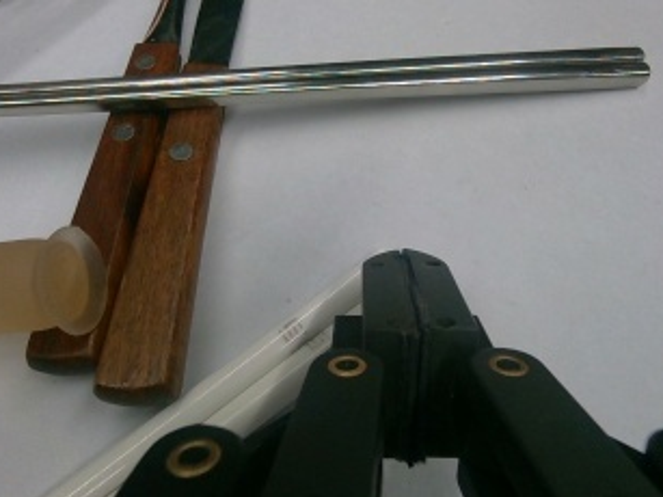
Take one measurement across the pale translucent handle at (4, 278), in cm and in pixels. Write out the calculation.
True span ~ 1.8 cm
Edges: (4, 244), (5, 332)
Span in the image = sqrt((5 - 4)**2 + (332 - 244)**2) = 88 px
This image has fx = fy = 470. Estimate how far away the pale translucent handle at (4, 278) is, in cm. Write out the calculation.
Depth = focal length * true span / span in the image = 470 * 1.8 / 88 = 9.6 cm
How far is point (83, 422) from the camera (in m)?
0.101
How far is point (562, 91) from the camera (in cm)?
16.5
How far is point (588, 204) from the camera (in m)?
0.143
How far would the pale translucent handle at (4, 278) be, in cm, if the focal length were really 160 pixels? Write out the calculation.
Depth = focal length * true span / span in the image = 160 * 1.8 / 88 = 3.3 cm
